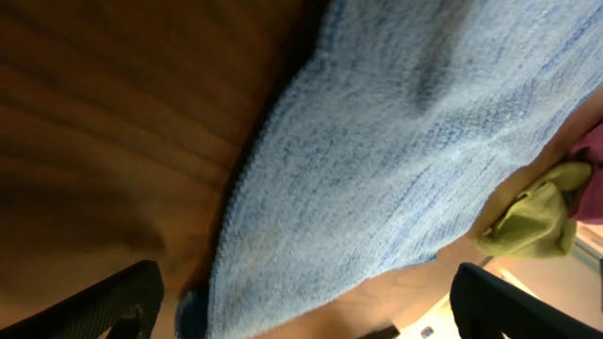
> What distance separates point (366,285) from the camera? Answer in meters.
0.30 m.
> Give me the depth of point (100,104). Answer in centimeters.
7 cm.
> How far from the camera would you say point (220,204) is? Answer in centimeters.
11 cm.
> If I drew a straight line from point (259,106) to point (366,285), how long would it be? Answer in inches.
10 in.
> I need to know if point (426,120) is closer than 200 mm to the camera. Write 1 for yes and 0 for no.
1
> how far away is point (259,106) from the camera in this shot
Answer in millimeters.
92 mm.
